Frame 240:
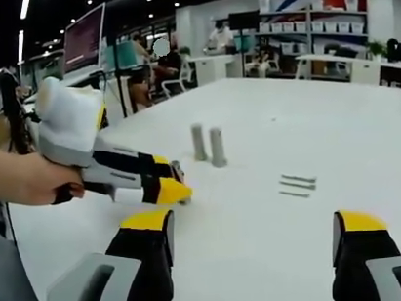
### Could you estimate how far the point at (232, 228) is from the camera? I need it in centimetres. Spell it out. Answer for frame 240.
Twenty-three centimetres

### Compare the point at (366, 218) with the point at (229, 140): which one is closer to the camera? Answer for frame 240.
The point at (366, 218)

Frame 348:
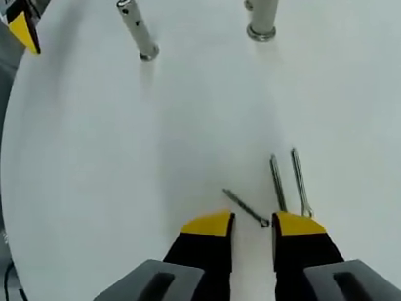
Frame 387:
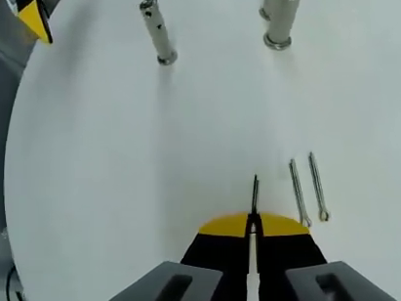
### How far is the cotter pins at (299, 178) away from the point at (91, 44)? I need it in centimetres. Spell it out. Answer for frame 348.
Twenty-five centimetres

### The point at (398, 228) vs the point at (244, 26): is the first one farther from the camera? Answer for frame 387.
No

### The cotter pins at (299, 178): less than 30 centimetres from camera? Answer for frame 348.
Yes

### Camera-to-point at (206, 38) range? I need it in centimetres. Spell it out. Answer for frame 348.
Seventeen centimetres

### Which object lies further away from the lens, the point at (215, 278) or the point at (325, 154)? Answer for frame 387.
The point at (325, 154)

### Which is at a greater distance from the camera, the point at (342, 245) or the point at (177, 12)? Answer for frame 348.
The point at (177, 12)

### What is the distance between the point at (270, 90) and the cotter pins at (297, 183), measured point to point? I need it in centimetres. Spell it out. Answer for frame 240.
Sixty-one centimetres

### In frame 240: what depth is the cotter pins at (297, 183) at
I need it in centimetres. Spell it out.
Twenty-seven centimetres

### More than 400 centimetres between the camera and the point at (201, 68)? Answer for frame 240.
No

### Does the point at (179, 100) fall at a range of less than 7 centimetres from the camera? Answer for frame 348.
No

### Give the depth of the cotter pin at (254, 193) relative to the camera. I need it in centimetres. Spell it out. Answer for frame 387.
Fourteen centimetres

